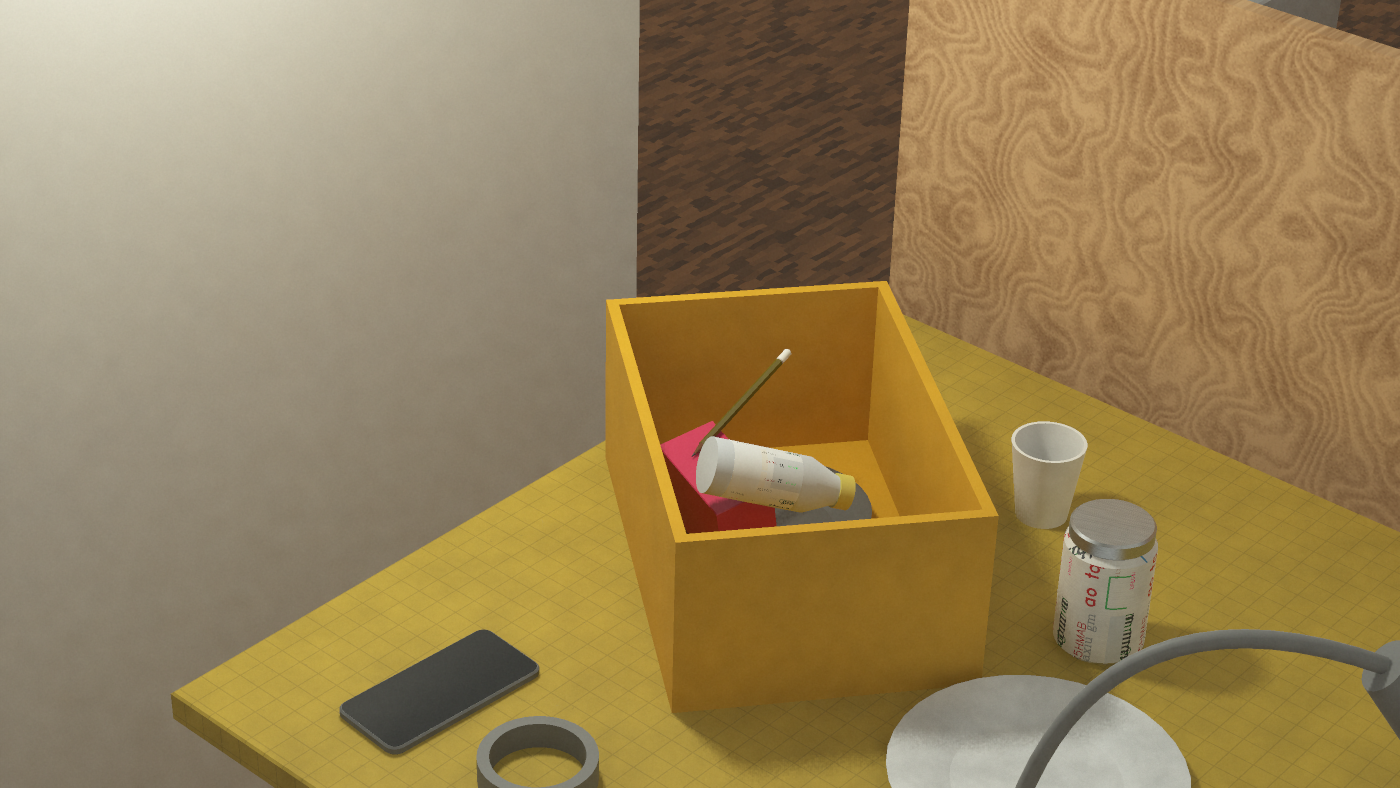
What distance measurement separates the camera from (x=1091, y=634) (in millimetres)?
2119

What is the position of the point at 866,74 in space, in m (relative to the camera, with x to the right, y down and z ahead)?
(0.318, -0.610, 4.866)

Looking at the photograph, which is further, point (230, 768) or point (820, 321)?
point (230, 768)

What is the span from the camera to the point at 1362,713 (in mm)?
2093

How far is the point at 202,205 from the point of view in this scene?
92.42 inches

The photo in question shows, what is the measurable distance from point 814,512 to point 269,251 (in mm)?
584

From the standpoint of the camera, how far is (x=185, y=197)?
7.636 feet

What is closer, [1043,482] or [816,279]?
[1043,482]

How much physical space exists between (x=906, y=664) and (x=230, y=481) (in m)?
0.774

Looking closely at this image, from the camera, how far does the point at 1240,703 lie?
2.100 metres

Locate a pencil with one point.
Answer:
(745, 398)

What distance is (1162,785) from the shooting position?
1.993 metres

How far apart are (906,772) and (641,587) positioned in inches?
12.65

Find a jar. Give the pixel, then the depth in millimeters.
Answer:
(1105, 581), 2088 millimeters

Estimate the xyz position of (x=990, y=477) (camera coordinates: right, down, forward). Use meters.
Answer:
(0.270, 0.078, 2.375)

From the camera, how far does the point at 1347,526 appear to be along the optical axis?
2.320 meters

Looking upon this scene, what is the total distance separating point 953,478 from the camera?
2113 millimetres

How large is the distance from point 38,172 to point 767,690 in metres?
0.765

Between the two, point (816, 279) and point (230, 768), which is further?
point (816, 279)
